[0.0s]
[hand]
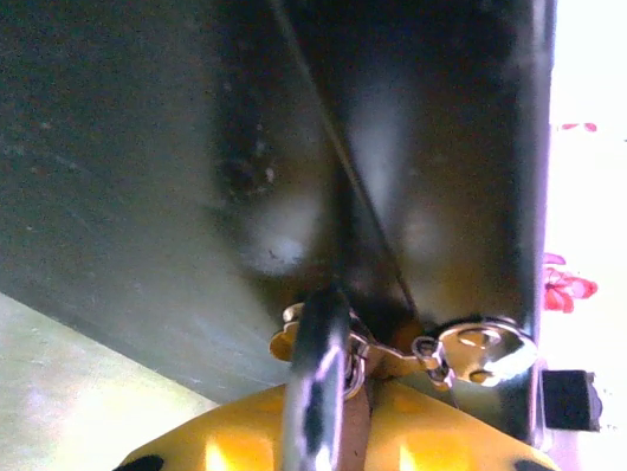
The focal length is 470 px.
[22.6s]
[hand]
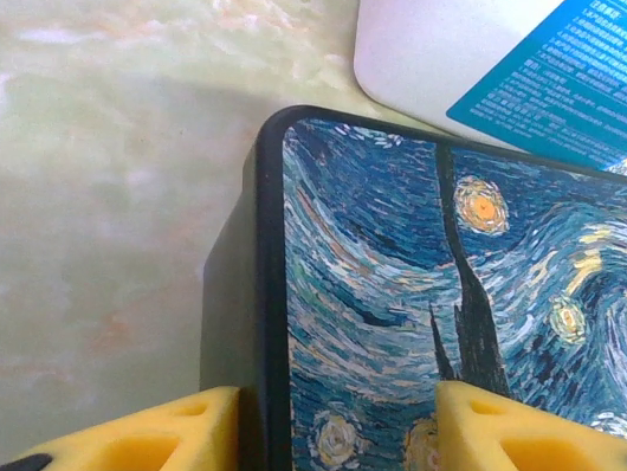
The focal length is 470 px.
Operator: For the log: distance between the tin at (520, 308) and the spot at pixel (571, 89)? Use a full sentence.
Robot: The estimated distance from the spot at pixel (571, 89) to the tin at (520, 308) is 141 millimetres.
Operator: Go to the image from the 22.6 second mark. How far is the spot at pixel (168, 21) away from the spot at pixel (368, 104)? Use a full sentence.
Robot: The estimated distance from the spot at pixel (368, 104) to the spot at pixel (168, 21) is 104 millimetres.
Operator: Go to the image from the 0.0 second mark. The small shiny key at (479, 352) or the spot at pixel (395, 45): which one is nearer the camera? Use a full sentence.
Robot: Comparing how far the small shiny key at (479, 352) and the spot at pixel (395, 45) are from the camera, the nearer is the spot at pixel (395, 45).
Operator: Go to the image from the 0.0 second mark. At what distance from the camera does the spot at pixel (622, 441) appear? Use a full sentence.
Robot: The photo places the spot at pixel (622, 441) at a depth of 531 millimetres.
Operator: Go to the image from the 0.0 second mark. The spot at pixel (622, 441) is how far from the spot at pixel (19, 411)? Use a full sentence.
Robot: The direct distance between the spot at pixel (19, 411) and the spot at pixel (622, 441) works out to 645 millimetres.
